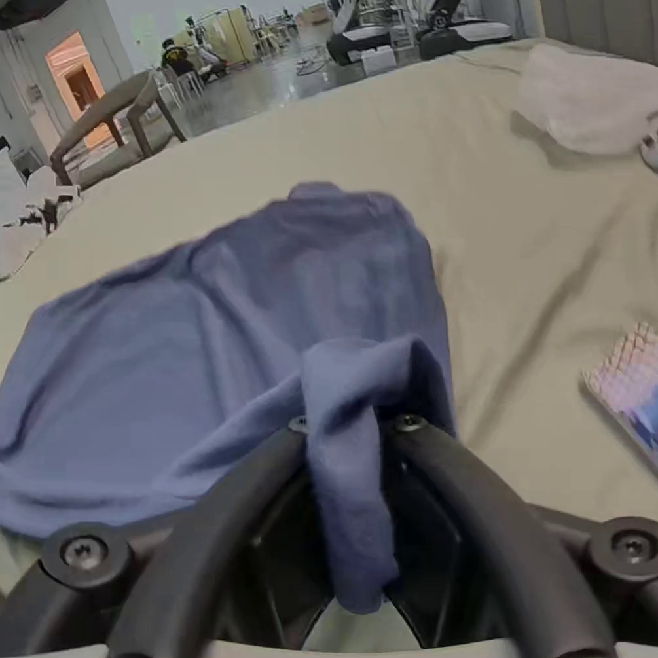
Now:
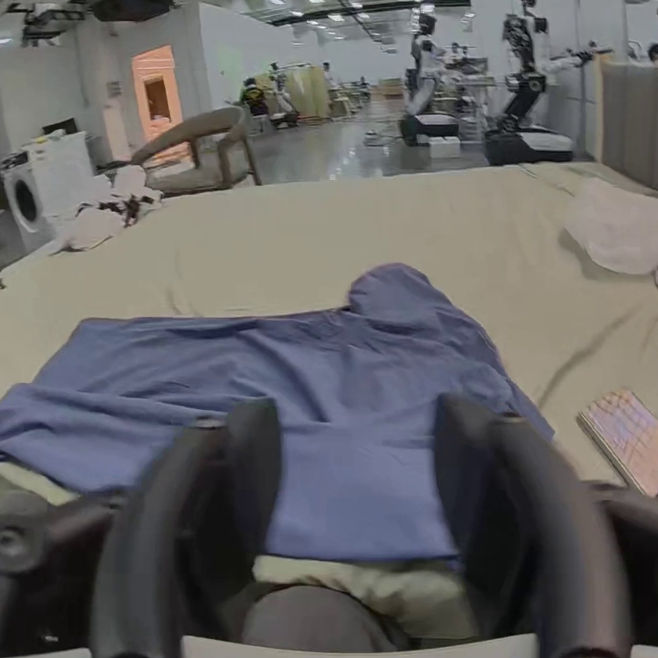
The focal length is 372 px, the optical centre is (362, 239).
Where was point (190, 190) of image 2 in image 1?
[110, 173]
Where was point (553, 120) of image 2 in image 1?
[487, 9]
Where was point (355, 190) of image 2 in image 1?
[274, 119]
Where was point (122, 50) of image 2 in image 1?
[32, 52]
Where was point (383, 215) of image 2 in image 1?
[299, 142]
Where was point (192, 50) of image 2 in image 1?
[103, 29]
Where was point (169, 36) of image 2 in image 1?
[76, 22]
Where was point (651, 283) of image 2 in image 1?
[639, 162]
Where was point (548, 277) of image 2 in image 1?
[506, 176]
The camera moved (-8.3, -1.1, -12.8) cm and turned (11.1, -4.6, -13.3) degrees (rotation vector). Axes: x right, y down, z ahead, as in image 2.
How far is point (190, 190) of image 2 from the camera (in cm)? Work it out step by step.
Same point in image 1: (110, 173)
Lens distortion: too large to triangulate
Estimated depth ≈ 161.0 cm
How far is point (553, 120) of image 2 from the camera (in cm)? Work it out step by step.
Same point in image 1: (487, 9)
Lens distortion: too large to triangulate
Estimated depth ≈ 384.0 cm
